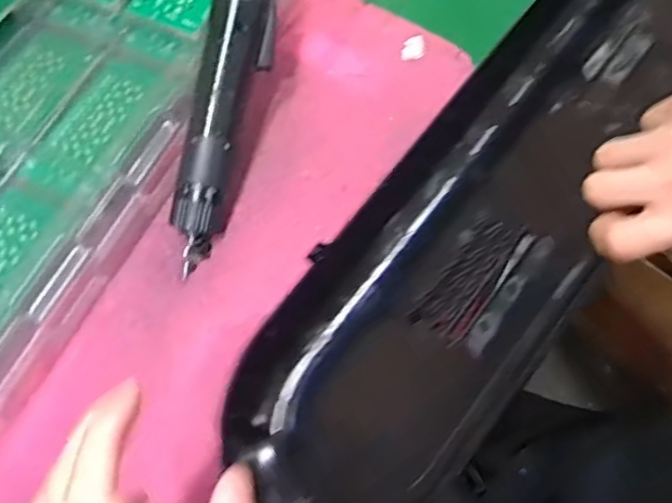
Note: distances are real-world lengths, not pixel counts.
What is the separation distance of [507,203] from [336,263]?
0.127 metres

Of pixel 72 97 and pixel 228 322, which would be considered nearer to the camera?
pixel 228 322

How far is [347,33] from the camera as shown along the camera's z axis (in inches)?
19.39

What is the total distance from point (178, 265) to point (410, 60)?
0.745 feet

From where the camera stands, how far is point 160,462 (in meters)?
0.388

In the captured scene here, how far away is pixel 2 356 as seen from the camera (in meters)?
0.414

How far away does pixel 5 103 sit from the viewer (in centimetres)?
48.5

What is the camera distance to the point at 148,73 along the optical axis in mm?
477

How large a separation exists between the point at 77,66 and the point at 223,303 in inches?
8.53

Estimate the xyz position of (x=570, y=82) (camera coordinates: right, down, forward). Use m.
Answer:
(0.170, -0.122, 0.424)

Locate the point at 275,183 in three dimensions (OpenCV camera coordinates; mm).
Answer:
(-39, -50, 456)

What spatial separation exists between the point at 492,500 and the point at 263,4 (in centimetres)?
42.0

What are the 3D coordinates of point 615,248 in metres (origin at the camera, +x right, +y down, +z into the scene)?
(0.141, -0.002, 0.296)

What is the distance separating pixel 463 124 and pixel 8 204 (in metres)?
0.310

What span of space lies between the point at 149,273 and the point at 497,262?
23.0cm

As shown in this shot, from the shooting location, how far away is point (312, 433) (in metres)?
0.420

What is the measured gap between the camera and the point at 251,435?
0.364m

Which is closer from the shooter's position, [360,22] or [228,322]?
[228,322]

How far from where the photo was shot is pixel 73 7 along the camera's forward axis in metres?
0.503

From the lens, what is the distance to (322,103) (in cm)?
46.9
